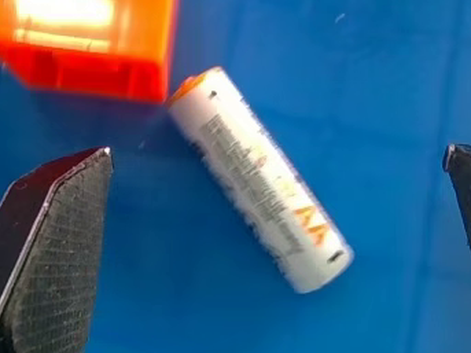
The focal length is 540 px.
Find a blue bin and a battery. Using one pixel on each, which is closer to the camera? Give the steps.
Blue bin: pixel (426, 11), depth ≈ 14.6 cm
Battery: pixel (260, 180), depth ≈ 12.2 cm
Comparison: 12.2 < 14.6
Closer to the camera: battery
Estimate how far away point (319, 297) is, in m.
0.13
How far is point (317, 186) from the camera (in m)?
0.14
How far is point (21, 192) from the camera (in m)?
0.08
